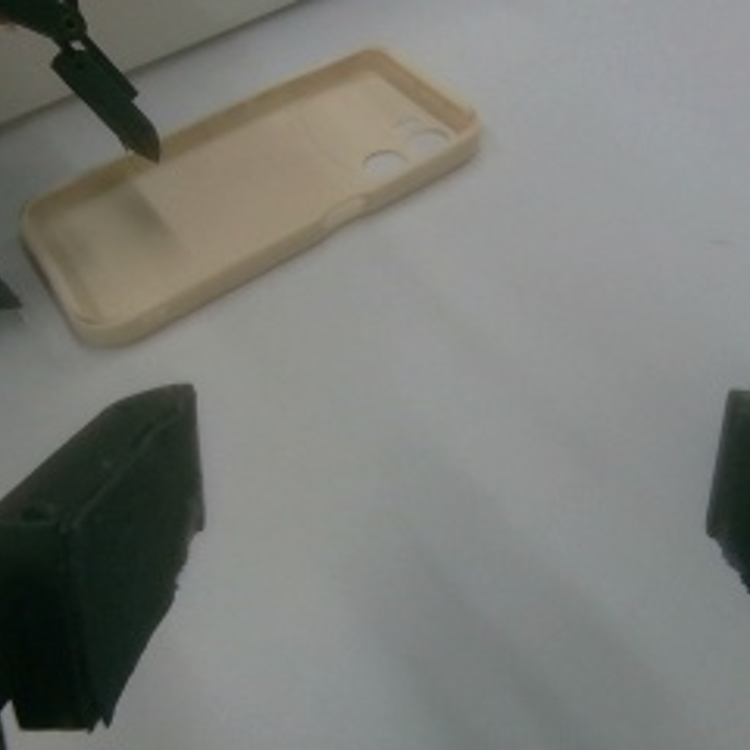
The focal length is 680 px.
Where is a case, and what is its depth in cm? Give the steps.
Position in the image: (248, 176)
Edge pixels: (51, 289), (431, 84)
Size in the image = sqrt((431 - 51)**2 + (289 - 84)**2) = 432 px
Physical size ~ 17.2 cm
Distance from the camera = focal length * physical size / size in the image = 680 * 17.2 / 432 = 27.1 cm
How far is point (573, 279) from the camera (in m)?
0.23
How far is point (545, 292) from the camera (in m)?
0.23
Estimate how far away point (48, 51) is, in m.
0.28
